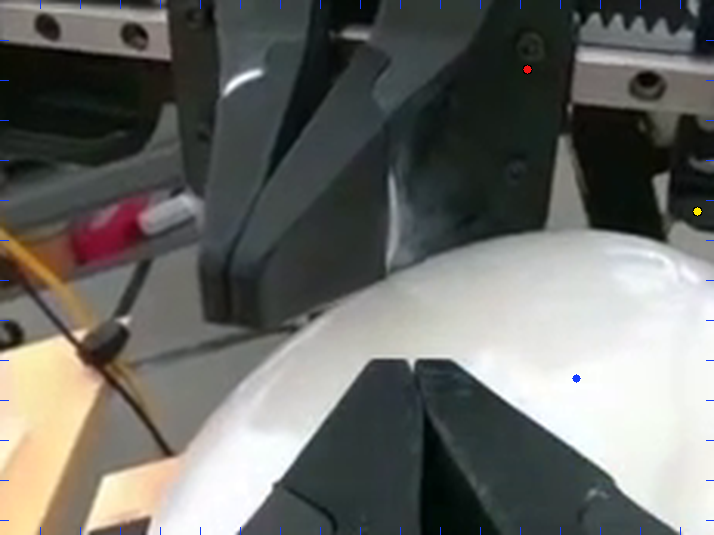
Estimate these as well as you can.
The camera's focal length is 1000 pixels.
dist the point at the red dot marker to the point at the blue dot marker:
2.4 inches
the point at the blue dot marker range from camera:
5.3 inches
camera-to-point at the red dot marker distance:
6.7 inches
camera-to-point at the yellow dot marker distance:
7.9 inches
